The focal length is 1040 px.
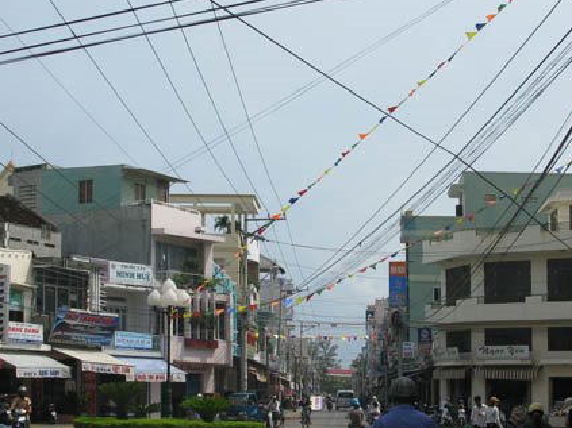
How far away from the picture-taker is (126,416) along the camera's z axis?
3128 centimetres

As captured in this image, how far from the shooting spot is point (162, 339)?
55437mm

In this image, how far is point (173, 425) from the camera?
86.1ft

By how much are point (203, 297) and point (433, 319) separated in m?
13.0

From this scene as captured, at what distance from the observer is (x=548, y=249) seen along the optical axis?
171 feet

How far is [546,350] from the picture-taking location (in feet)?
172

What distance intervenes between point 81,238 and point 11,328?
14.0m

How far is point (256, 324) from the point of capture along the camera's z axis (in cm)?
7789

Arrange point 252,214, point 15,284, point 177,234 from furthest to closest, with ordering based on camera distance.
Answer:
point 252,214 > point 177,234 > point 15,284

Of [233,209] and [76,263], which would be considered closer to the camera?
[76,263]

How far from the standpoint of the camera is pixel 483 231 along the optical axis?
54667 mm

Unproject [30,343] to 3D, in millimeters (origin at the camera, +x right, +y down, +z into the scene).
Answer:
(-10954, 5561, 44555)

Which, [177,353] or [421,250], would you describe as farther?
[421,250]

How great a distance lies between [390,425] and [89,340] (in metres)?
42.5

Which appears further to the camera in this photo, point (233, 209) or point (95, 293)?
point (233, 209)

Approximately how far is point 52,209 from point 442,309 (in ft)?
73.5

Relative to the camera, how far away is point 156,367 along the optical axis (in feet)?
173

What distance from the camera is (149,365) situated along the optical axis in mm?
52631

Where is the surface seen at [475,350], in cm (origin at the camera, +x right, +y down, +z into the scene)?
(991, 715, 5460)

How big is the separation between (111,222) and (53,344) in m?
10.1

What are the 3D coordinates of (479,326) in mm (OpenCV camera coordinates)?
(10131, 5880, 54621)

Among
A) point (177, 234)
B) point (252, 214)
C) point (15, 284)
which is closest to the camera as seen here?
point (15, 284)

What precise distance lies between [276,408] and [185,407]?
54.6ft
